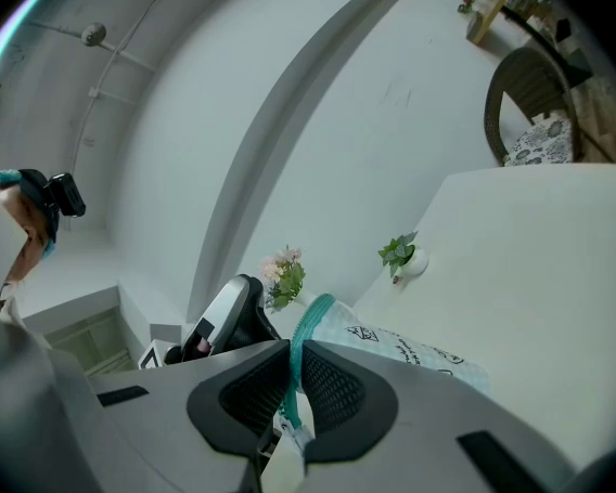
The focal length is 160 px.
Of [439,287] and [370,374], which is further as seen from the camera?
[439,287]

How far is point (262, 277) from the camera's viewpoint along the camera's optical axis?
0.437m

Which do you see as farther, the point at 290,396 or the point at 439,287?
the point at 439,287

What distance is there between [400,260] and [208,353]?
1.114 ft

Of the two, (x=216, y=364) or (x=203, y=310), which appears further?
(x=203, y=310)

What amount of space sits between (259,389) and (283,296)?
39.8cm

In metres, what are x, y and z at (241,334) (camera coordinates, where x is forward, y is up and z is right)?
(0.172, -0.106, -0.080)

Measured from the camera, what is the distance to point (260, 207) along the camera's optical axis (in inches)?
30.00

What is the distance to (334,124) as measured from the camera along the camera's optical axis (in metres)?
0.648

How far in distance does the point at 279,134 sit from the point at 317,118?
19.3 centimetres

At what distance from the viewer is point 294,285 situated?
1.550 feet

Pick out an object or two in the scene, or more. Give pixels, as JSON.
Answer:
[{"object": "pouch", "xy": [389, 347]}]

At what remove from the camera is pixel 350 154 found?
65.1cm

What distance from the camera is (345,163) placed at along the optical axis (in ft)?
2.164

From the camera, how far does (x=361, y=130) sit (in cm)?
62.8

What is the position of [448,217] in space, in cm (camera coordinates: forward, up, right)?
(28.8, 6.6, 29.6)

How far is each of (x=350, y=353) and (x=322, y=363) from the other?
0.056 ft

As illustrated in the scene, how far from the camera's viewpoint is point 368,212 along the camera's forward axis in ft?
2.174
